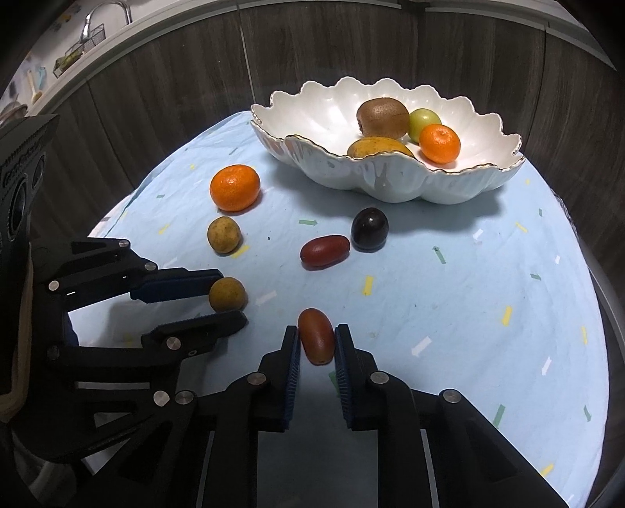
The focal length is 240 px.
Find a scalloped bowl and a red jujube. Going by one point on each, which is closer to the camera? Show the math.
Scalloped bowl: pixel (395, 184), depth ≈ 14.0 cm
Red jujube: pixel (316, 335), depth ≈ 11.6 cm
Compare the depths: 11.6 < 14.0
Answer: red jujube
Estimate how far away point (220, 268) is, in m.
0.166
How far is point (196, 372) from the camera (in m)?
0.120
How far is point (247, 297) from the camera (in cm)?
15.0
